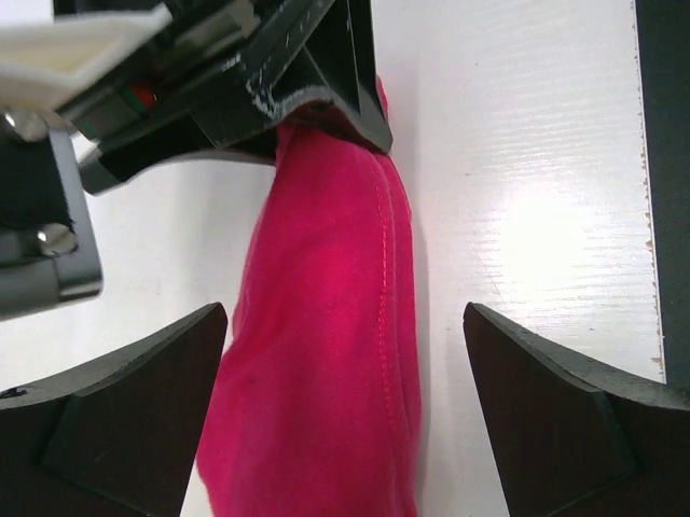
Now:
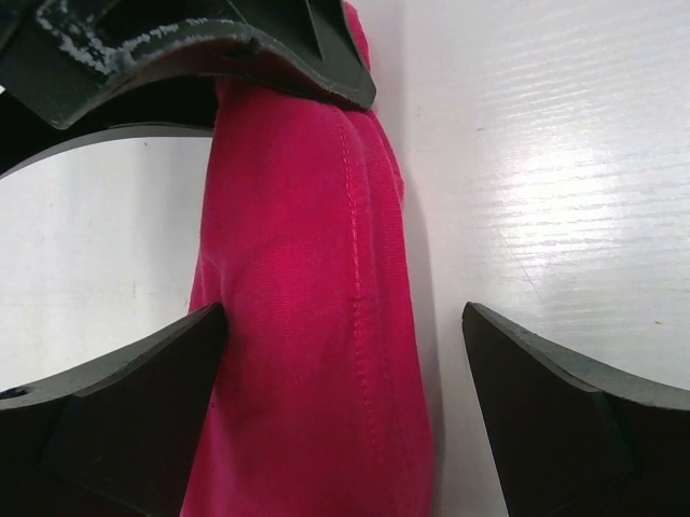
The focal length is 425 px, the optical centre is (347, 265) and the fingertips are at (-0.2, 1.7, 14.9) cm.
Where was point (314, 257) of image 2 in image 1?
[352, 257]
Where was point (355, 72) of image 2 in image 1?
[380, 125]
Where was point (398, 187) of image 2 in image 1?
[409, 214]
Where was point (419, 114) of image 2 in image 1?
[423, 160]
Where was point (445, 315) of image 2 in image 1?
[437, 318]
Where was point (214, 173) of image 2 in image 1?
[271, 191]
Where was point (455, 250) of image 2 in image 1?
[443, 267]
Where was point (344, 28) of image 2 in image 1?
[375, 93]
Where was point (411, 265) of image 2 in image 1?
[415, 275]
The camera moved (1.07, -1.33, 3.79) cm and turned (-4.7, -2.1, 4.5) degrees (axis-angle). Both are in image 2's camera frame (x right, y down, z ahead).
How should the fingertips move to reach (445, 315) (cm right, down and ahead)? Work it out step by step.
Same point in image 1: (437, 318)
Lens distortion: small
Without the rotation = (437, 318) rotated by (4.7, 2.1, -4.5) degrees = (455, 275)
Parallax in y = 275 − 315 = -40 px
Pixels from centre = 275 − 265 = 10 px
Depth = (focal length × move down − pixels from centre × move ahead) / parallax = (425 × (-1.33) − 10 × 3.79) / (-40) = (-565.25 − 37.9) / (-40) = -603.15 / (-40) = 15.1 cm
Right of the camera = (x − centre x) × depth / focal length = (445 − 347) × 15.1 / 425 = 3.5 cm
Down from the camera = (y − centre y) × depth / focal length = (315 − 265) × 15.1 / 425 = 1.8 cm
Offset = (right, down, depth) − fingertips = (3.5, 1.8, 15.1) − (-0.2, 1.7, 14.9) = (3.7, 0.1, 0.2) cm
Between the fingers? maybe
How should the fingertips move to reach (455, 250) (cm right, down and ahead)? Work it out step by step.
Same point in image 1: (443, 267)
Lens distortion: small
Without the rotation = (443, 267) rotated by (4.7, 2.1, -4.5) degrees = (458, 224)
Parallax in y = 224 − 250 = -26 px
Pixels from centre = 224 − 265 = -41 px
Depth = (focal length × move down − pixels from centre × move ahead) / parallax = (425 × (-1.33) − (-41) × 3.79) / (-26) = (-565.25 − (-155.39)) / (-26) = -409.86 / (-26) = 15.8 cm
Right of the camera = (x − centre x) × depth / focal length = (455 − 347) × 15.8 / 425 = 4.0 cm
Down from the camera = (y − centre y) × depth / focal length = (250 − 265) × 15.8 / 425 = -0.6 cm
Offset = (right, down, depth) − fingertips = (4.0, -0.6, 15.8) − (-0.2, 1.7, 14.9) = (4.2, -2.3, 0.9) cm
Between the fingers? no
